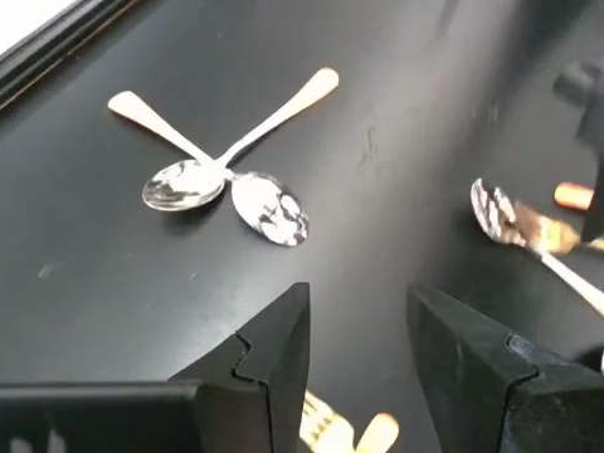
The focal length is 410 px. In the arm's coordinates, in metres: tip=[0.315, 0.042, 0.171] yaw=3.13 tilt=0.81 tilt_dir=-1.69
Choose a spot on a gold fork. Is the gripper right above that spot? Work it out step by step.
Gold fork: at (325, 429)
Spot straight below the gripper: (309, 377)
Gap right in the picture ≈ 0.010 m
Gap up in the picture ≈ -0.032 m
Picture right, in the arm's axes = (cos(yaw), sin(yaw)) = (cos(3.13), sin(3.13)) = (-1.000, 0.012)
Picture up, in the arm's axes = (-sin(yaw), cos(yaw)) = (-0.012, -1.000)
Move = gap right × picture right + gap up × picture up = 0.010 × (-1.000, 0.012) + (-0.032) × (-0.012, -1.000) = (-0.010, 0.032) m
Target = tip + move = (0.315, 0.042) + (-0.010, 0.032) = (0.305, 0.074) m
Length of the move = √((-0.010)² + 0.032²) = 0.034 m
Lined up (within 0.02 m)? 0.034 ≥ 0.02, so no
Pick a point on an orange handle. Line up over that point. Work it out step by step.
Orange handle: at (571, 195)
Spot straight below the gripper: (309, 377)
Gap right in the picture ≈ 0.220 m
Gap up in the picture ≈ 0.146 m
Picture right, in the arm's axes = (cos(yaw), sin(yaw)) = (cos(3.13), sin(3.13)) = (-1.000, 0.012)
Picture up, in the arm's axes = (-sin(yaw), cos(yaw)) = (-0.012, -1.000)
Move = gap right × picture right + gap up × picture up = 0.220 × (-1.000, 0.012) + 0.146 × (-0.012, -1.000) = (-0.222, -0.143) m
Target = tip + move = (0.315, 0.042) + (-0.222, -0.143) = (0.093, -0.101) m
Length of the move = √((-0.222)² + (-0.143)²) = 0.264 m
Lined up before moving (within 0.02 m)? 0.264 ≥ 0.02, so no
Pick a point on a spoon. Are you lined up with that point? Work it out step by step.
Spoon: at (492, 205)
Spot straight below the gripper: (309, 377)
Gap right in the picture ≈ 0.143 m
Gap up in the picture ≈ 0.128 m
Picture right, in the arm's axes = (cos(yaw), sin(yaw)) = (cos(3.13), sin(3.13)) = (-1.000, 0.012)
Picture up, in the arm's axes = (-sin(yaw), cos(yaw)) = (-0.012, -1.000)
Move = gap right × picture right + gap up × picture up = 0.143 × (-1.000, 0.012) + 0.128 × (-0.012, -1.000) = (-0.145, -0.126) m
Target = tip + move = (0.315, 0.042) + (-0.145, -0.126) = (0.170, -0.084) m
Length of the move = √((-0.145)² + (-0.126)²) = 0.192 m
Lined up (within 0.02 m)? 0.192 ≥ 0.02, so no
